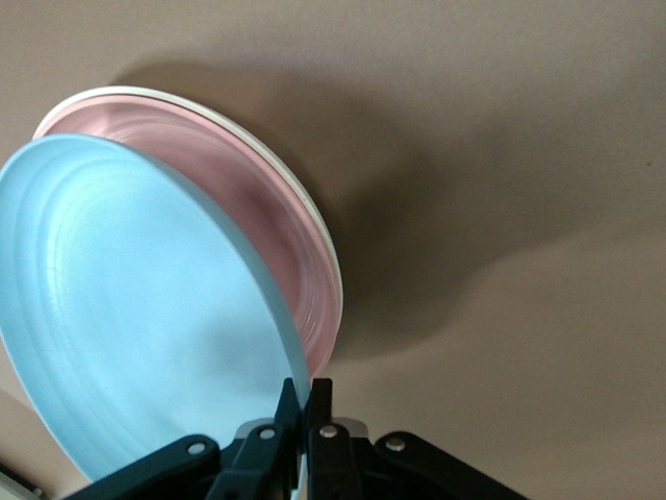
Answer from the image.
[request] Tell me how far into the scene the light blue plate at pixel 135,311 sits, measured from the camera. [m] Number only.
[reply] 0.199
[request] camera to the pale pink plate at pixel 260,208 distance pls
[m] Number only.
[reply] 0.202
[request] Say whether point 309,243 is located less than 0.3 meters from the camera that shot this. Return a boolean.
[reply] true
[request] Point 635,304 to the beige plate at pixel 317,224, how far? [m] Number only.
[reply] 0.158
